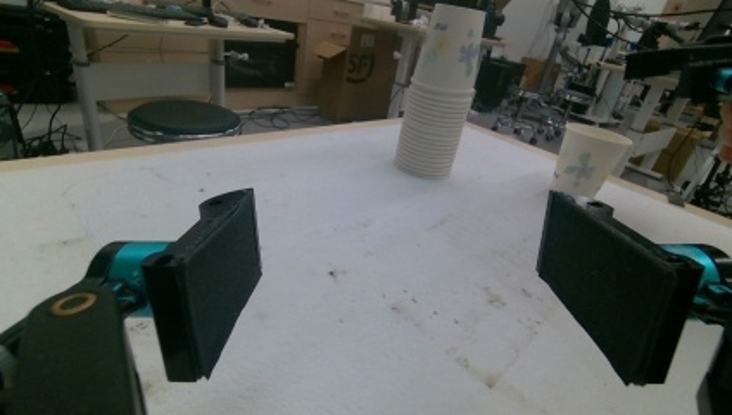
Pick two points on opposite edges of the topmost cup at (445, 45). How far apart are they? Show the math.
True span ≈ 5.8 cm
Edge pixels: (425, 40), (479, 54)
Apparent span = √((479 - 425)² + (54 - 40)²) = 56 px
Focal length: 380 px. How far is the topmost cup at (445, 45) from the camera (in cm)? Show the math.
Distance from the camera = focal length · true span / apparent span = 380 · 5.8 / 56 = 39.4 cm
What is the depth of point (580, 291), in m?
0.085
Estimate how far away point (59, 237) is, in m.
0.248
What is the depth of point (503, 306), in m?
0.261
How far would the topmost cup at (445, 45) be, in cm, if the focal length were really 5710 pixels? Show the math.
Distance from the camera = focal length · true span / apparent span = 5710 · 5.8 / 56 = 591.4 cm
